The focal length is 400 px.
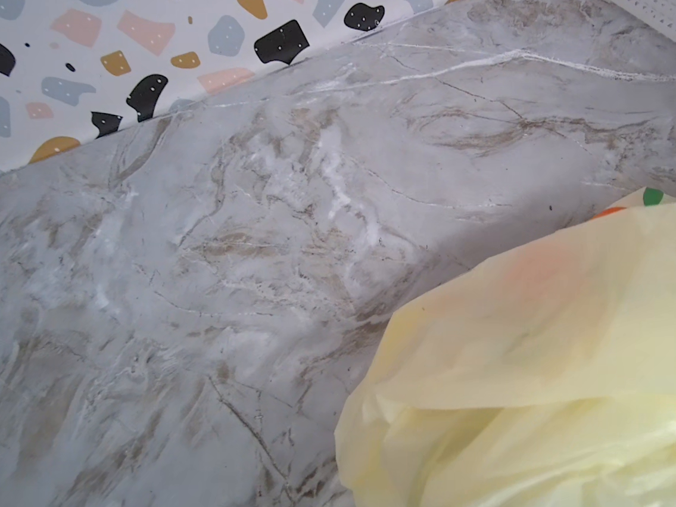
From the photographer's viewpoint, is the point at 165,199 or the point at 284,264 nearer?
the point at 284,264

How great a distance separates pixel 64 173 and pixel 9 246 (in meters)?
0.08

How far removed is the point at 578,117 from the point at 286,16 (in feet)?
1.05

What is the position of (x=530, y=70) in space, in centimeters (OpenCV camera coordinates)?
(19.3, -16.8, 39.3)

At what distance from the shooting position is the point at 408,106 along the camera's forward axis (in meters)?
0.40

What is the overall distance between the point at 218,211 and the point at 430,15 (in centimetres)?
31.6

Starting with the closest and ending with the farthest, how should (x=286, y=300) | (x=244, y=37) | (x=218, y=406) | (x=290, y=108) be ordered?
1. (x=218, y=406)
2. (x=286, y=300)
3. (x=290, y=108)
4. (x=244, y=37)

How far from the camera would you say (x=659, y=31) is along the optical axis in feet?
1.22

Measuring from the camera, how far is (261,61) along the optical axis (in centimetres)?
50.7

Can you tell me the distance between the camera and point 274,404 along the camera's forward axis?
26.9cm

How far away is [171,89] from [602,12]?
0.47 meters

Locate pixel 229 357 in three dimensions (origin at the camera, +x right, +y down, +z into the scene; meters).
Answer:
(-0.074, 0.071, 0.298)

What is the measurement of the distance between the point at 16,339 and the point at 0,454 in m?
0.08

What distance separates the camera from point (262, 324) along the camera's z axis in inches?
12.06

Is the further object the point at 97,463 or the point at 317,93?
the point at 317,93

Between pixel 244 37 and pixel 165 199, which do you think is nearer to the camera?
pixel 165 199

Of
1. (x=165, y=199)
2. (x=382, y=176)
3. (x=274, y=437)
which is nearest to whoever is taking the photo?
(x=274, y=437)

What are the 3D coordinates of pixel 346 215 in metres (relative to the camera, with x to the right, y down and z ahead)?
(0.010, -0.027, 0.345)

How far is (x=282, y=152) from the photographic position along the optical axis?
1.331 ft

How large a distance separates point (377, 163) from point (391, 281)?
4.61 inches

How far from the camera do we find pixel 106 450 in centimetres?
28.3

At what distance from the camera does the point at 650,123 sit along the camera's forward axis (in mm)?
322

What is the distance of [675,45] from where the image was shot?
14.42 inches
